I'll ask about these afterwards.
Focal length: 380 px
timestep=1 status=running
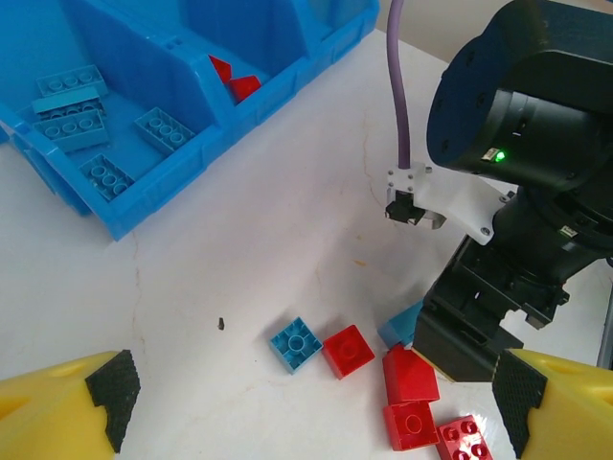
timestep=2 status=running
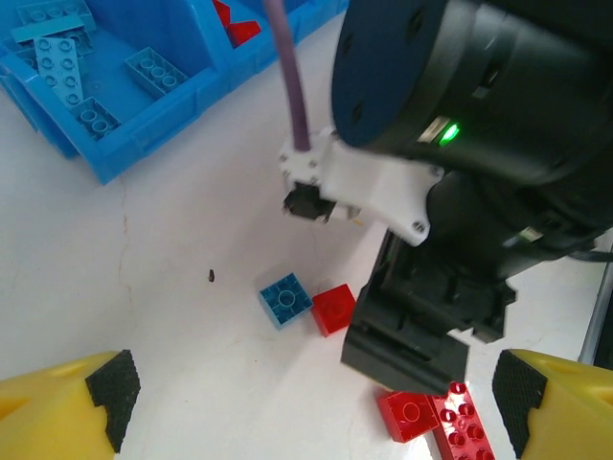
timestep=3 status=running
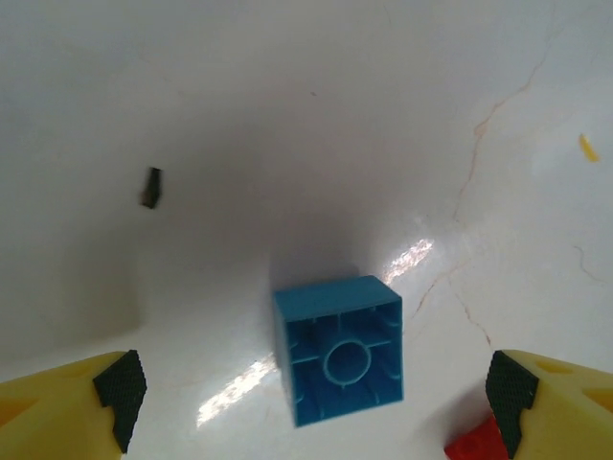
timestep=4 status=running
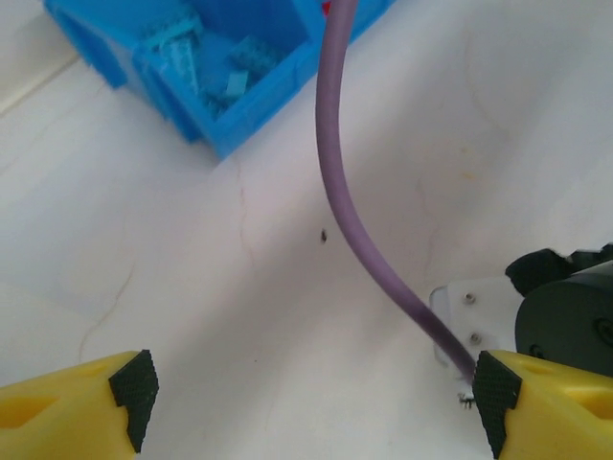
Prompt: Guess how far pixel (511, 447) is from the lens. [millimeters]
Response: 77 mm, roughly.

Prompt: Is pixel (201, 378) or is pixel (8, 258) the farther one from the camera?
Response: Pixel (8, 258) is further away.

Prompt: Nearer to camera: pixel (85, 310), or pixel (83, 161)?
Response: Pixel (85, 310) sits closer.

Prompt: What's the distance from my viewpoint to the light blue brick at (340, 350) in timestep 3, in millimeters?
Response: 103 mm.

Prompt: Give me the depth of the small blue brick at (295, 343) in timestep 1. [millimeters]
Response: It's about 314 mm away.

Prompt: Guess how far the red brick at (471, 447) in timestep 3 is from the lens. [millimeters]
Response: The camera is 138 mm from the red brick at (471, 447) in timestep 3.

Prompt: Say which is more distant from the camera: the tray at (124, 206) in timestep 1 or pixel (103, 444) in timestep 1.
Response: Looks like the tray at (124, 206) in timestep 1.

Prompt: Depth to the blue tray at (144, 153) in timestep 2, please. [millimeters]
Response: Around 331 mm.

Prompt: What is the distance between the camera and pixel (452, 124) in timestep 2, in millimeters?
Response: It's 88 mm away.

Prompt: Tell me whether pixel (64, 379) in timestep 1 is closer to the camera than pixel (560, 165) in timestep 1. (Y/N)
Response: Y

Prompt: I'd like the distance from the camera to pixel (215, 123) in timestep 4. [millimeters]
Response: About 318 mm.

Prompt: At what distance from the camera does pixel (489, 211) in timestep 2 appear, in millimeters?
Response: That's 146 mm.

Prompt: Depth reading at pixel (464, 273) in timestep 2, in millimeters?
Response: Roughly 171 mm from the viewpoint.

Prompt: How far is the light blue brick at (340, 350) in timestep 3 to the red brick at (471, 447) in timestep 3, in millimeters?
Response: Just about 79 mm.

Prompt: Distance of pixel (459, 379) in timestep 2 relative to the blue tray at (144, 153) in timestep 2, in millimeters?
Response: Best guess: 299 mm.

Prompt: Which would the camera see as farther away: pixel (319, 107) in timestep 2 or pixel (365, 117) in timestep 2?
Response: Pixel (319, 107) in timestep 2.

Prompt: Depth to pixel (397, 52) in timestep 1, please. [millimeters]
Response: Approximately 230 mm.

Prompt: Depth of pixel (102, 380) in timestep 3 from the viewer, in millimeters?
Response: 79 mm or so.

